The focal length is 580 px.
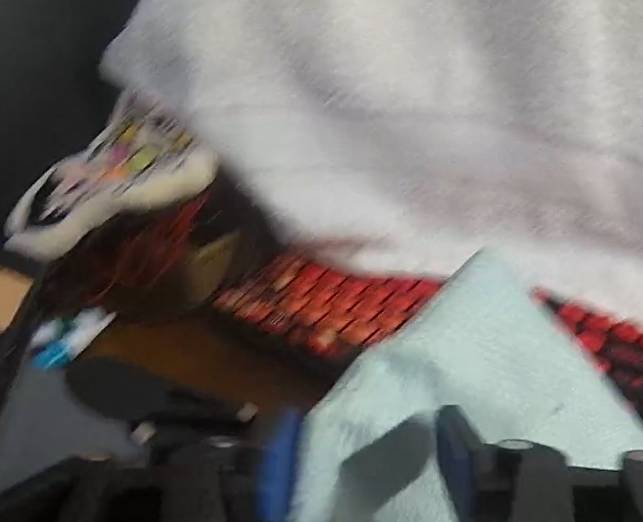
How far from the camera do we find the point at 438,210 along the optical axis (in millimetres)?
392

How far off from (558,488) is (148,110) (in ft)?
1.377

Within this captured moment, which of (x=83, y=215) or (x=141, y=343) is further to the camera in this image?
(x=141, y=343)

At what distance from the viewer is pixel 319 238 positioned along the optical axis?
40.4 centimetres

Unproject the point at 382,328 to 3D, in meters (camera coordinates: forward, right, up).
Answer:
(0.354, 0.037, -0.041)

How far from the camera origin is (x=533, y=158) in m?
0.347

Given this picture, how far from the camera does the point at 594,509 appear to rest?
0.263ft

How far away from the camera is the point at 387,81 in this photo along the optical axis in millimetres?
359

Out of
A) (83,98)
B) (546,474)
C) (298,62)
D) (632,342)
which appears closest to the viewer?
(546,474)

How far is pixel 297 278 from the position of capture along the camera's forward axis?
0.418 meters

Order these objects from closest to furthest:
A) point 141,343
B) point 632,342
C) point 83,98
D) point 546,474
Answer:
point 546,474, point 632,342, point 141,343, point 83,98

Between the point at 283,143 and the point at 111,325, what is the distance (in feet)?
0.632

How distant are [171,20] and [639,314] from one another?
368 mm

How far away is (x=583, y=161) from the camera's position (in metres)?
0.333

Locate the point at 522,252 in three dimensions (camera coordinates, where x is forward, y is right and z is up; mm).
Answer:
(382, 137, 6)

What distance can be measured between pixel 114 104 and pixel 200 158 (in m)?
0.151

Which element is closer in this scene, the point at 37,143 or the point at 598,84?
the point at 598,84

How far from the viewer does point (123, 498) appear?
0.079 metres

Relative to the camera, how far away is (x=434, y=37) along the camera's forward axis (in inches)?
13.66

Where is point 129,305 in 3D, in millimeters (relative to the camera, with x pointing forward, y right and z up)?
(448, -155, -35)

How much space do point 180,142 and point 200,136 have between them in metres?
0.028

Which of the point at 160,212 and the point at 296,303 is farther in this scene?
the point at 160,212

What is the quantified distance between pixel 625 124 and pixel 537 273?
118 mm
